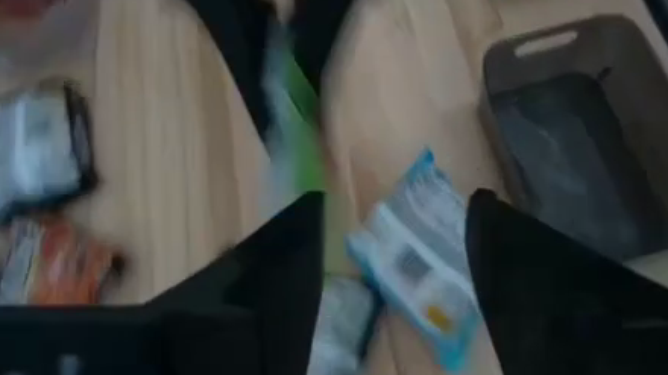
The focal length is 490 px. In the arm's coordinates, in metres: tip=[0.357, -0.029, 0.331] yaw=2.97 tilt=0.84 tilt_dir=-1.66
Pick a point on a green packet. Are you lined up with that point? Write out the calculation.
Green packet: at (293, 128)
Going straight down, the gripper lands at: (414, 346)
Error right in the image ~ -0.038 m
Error up in the image ~ 0.051 m
Image right, in the arm's axes = (cos(yaw), sin(yaw)) = (cos(2.97), sin(2.97)) = (-0.985, 0.171)
Image up, in the arm's axes = (-sin(yaw), cos(yaw)) = (-0.171, -0.985)
Move = error right * image right + error up * image up = -0.038 * (-0.985, 0.171) + 0.051 * (-0.171, -0.985) = (0.029, -0.057) m
New position = tip + move = (0.357, -0.029) + (0.029, -0.057) = (0.386, -0.086) m
Distance to move = sqrt(0.029**2 + (-0.057)**2) = 0.064 m
Lined up (within 0.02 m)? 0.064 >= 0.02, so no
